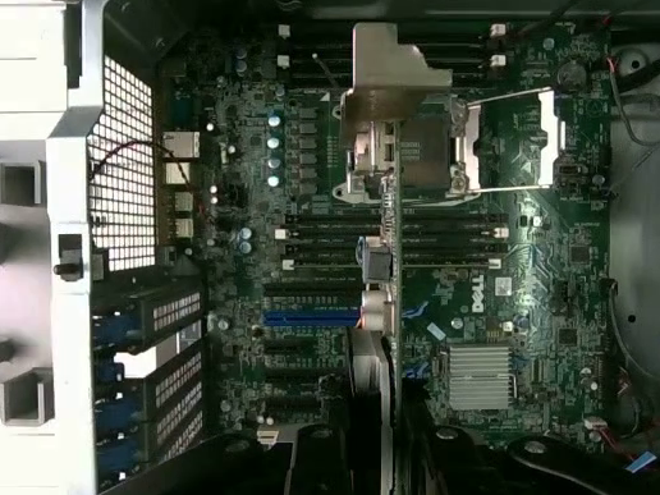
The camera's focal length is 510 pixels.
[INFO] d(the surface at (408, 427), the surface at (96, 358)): 166 millimeters
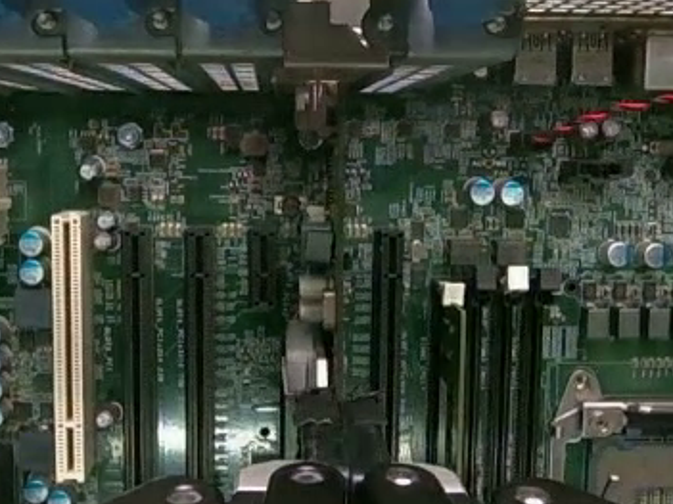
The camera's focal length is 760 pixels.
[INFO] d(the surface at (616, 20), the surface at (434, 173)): 72 millimeters
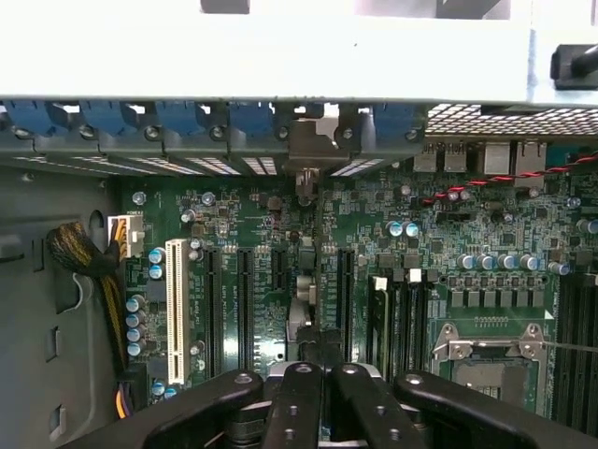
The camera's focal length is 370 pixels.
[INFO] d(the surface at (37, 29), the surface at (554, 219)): 269 millimeters
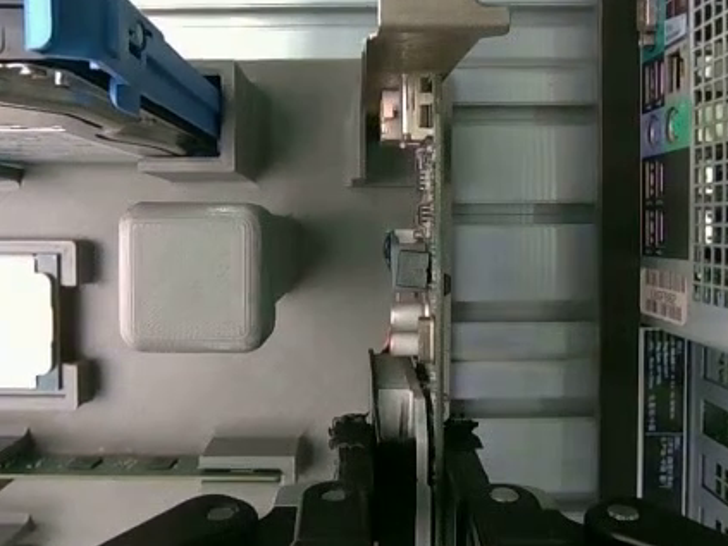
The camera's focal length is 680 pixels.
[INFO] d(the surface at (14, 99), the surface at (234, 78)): 103 millimeters
